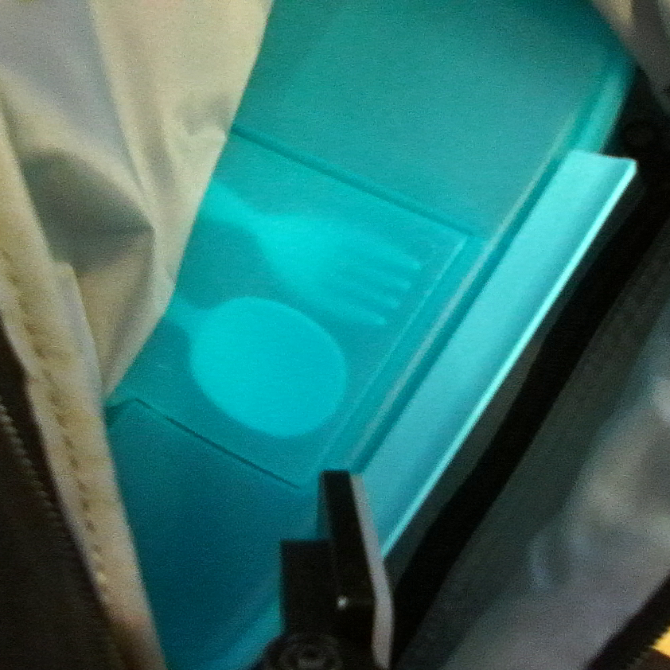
Say how far the long strip at (504, 351) is from the lunch box at (191, 510). Reply in plain English.
9.2 centimeters or so.

Could you tell me the width of the spoon at (268, 369)? Reply in plain English.
Maybe 3.5 centimeters.

Give me the direct distance from the fork at (327, 272) to the spoon at (268, 369). Reply in plain English.
Best guess: 3.1 centimeters.

Camera-to-lunch box at (191, 510) range? Reply in plain English.
The depth is 23.0 centimeters.

